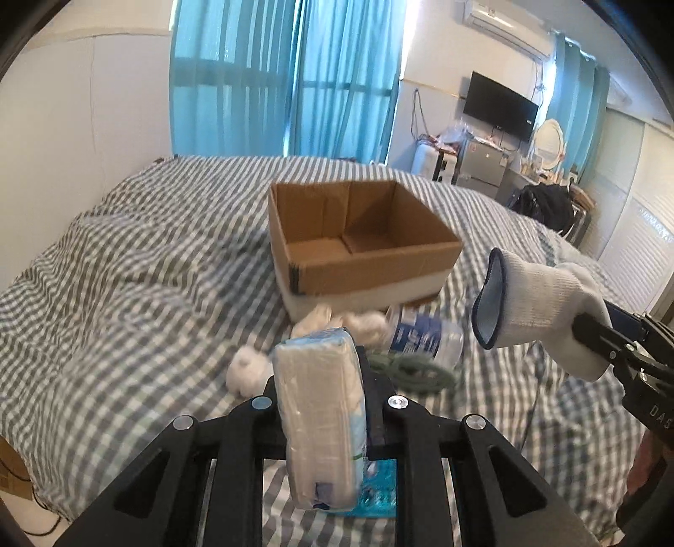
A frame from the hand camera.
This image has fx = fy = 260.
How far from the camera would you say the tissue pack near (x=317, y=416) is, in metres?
0.059 m
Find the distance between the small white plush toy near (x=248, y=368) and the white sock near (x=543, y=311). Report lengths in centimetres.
23.1 cm
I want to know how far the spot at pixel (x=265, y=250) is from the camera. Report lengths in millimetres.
401 mm
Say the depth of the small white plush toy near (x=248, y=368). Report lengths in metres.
0.217 m
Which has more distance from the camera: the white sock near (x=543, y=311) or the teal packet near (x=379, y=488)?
The teal packet
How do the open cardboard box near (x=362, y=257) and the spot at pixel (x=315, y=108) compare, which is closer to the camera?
The open cardboard box near (x=362, y=257)
